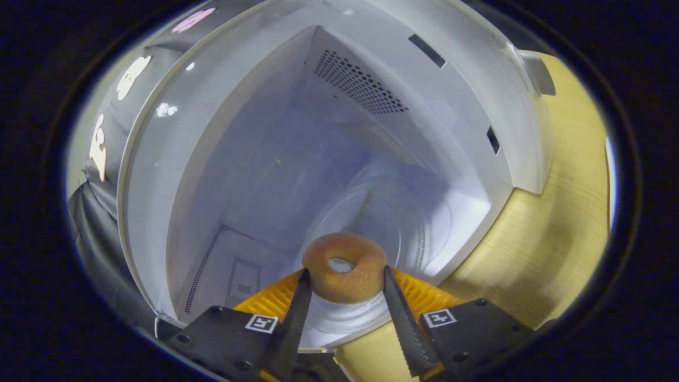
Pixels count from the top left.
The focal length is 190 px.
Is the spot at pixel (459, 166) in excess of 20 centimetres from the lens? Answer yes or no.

No.

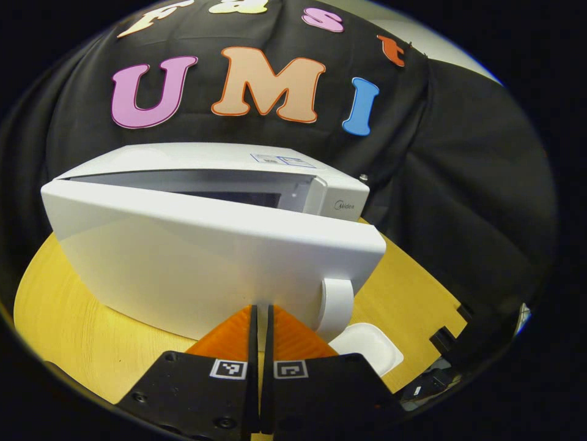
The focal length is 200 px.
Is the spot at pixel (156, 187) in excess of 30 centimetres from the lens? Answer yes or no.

No.

